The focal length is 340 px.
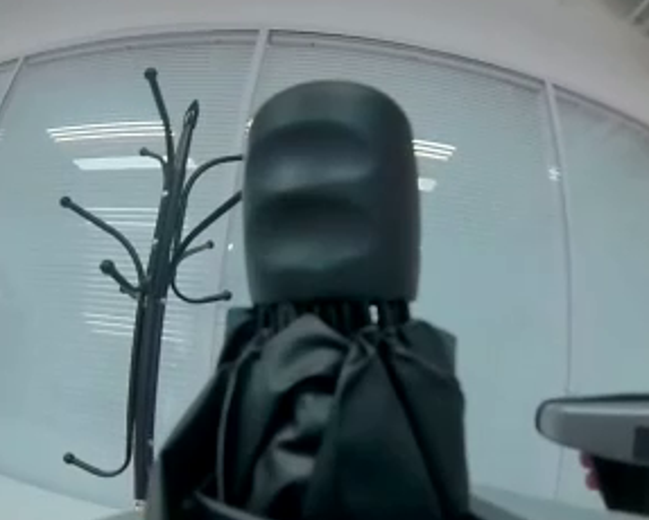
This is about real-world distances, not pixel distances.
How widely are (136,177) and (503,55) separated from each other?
1569mm

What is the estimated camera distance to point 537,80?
134.2 centimetres

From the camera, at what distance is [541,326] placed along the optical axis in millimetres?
1076

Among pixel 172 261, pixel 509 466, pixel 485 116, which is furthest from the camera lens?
pixel 485 116

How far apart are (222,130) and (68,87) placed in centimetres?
78.5

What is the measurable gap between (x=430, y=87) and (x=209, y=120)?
854 mm

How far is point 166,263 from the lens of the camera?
627mm

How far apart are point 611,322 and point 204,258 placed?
1519 mm

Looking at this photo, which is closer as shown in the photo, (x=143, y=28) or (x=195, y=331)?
(x=195, y=331)

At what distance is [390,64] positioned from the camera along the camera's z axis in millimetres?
1319

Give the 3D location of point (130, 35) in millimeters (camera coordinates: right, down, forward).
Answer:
(-834, -1023, 1299)

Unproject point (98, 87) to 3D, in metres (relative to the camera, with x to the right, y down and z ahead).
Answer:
(-0.914, -0.748, 1.227)

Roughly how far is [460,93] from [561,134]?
481 millimetres

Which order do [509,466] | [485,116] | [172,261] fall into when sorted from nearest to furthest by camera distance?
[172,261], [509,466], [485,116]

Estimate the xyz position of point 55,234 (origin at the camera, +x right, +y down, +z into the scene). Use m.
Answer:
(-0.951, -0.127, 1.044)

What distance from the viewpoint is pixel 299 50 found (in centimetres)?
131.2

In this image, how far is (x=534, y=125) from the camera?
51.08 inches

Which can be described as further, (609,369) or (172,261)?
(609,369)

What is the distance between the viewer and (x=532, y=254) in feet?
3.755

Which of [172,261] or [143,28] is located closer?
[172,261]

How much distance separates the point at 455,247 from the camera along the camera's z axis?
1.129 metres

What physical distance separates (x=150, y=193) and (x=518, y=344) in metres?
1.360

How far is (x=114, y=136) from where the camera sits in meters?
1.160
